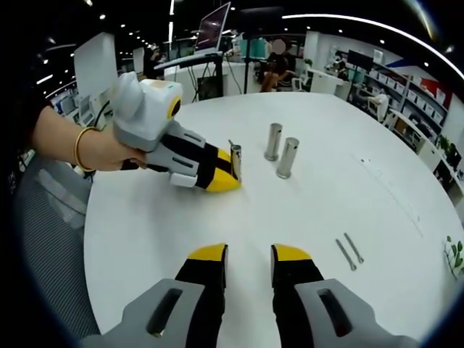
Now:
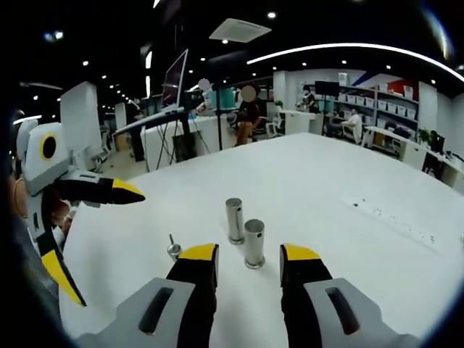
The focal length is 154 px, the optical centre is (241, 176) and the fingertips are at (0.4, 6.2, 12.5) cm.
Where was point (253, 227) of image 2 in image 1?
[291, 141]
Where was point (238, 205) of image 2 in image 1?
[279, 128]
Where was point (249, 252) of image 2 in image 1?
[282, 164]
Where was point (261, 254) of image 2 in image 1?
[290, 169]
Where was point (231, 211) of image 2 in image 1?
[273, 133]
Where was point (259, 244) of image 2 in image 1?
[292, 159]
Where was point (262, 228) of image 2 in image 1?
[298, 144]
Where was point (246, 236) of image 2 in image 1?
[280, 153]
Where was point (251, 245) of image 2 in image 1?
[285, 158]
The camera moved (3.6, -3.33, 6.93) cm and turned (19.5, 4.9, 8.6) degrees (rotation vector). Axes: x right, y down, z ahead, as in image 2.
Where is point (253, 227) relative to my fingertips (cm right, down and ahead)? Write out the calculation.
Same point in image 1: (291, 141)
Lens distortion: too large to triangulate
Depth: about 14.0 cm
Right of the camera: about 1.1 cm
Down from the camera: about 4.8 cm
From the fingertips = (right, down, depth) - fingertips = (1.1, 4.8, 14.0) - (0.4, 6.2, 12.5) = (0.7, -1.4, 1.5) cm
Between the fingers? maybe
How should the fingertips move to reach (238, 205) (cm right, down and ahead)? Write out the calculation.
Same point in image 1: (279, 128)
Lens distortion: too large to triangulate
Depth: about 17.4 cm
Right of the camera = (x - centre x) * depth / focal length = (238 - 241) * 17.4 / 154 = -0.3 cm
Down from the camera = (y - centre y) * depth / focal length = (205 - 176) * 17.4 / 154 = 3.3 cm
From the fingertips = (right, down, depth) - fingertips = (-0.3, 3.3, 17.4) - (0.4, 6.2, 12.5) = (-0.7, -2.9, 4.9) cm
Between the fingers? no
